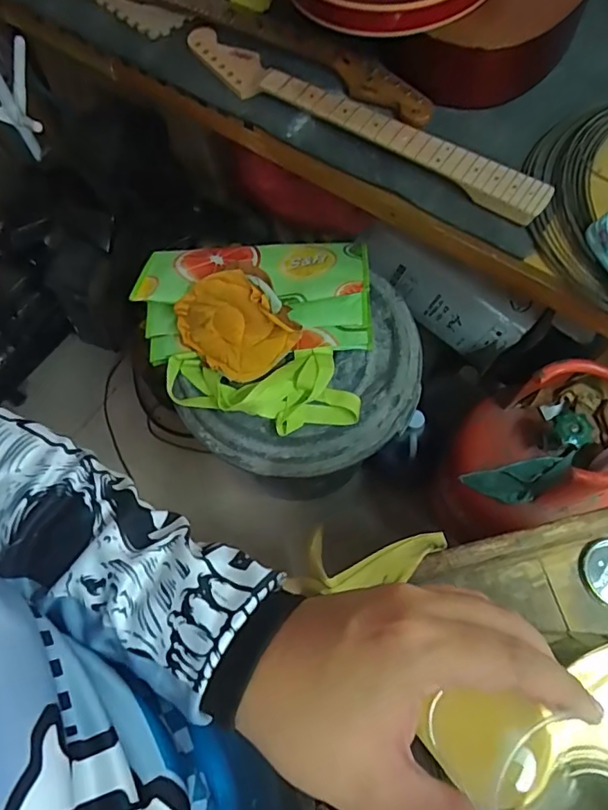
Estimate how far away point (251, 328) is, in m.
0.79
